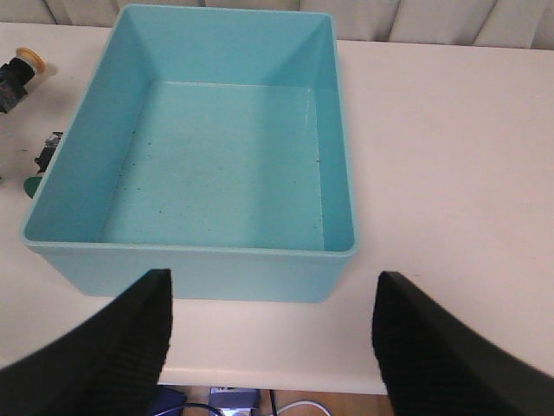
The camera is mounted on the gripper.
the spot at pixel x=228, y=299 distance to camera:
0.377 m
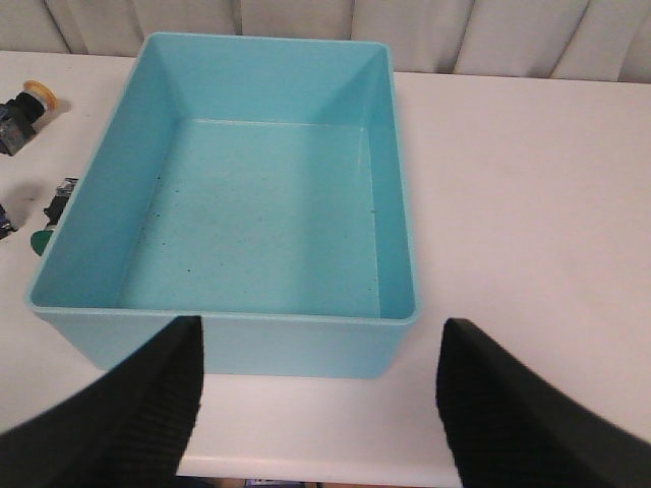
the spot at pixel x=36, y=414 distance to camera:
0.356 m
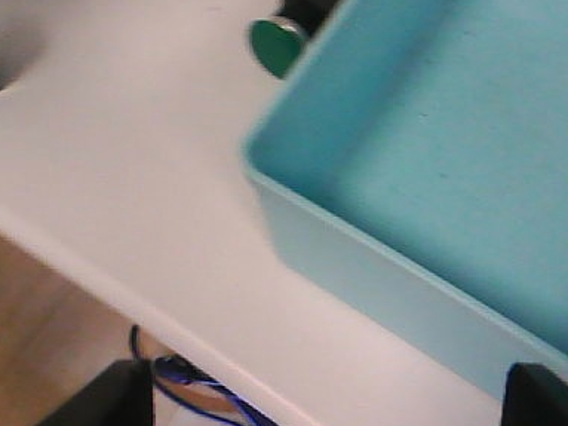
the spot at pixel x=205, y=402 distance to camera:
1.103 m
